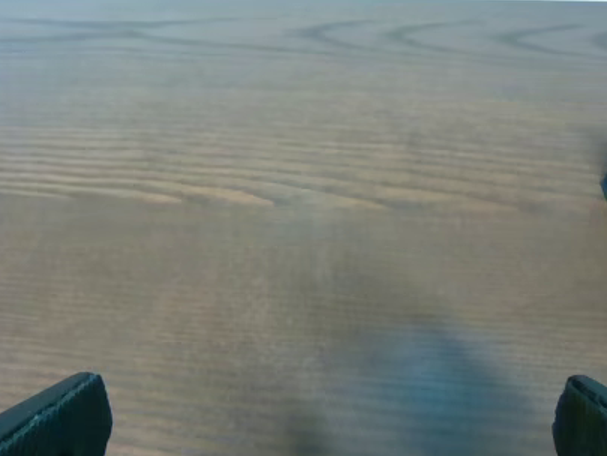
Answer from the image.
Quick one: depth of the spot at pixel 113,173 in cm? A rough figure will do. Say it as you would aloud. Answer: thirty-five centimetres
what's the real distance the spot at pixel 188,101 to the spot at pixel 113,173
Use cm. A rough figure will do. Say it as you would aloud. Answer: ten centimetres
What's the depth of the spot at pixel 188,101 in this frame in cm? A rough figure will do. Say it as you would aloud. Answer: forty-two centimetres
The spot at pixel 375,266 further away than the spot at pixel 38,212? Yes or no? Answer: no
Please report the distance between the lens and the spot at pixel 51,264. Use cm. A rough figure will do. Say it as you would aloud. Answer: thirty centimetres
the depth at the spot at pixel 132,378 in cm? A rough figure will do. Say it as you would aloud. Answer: twenty-four centimetres
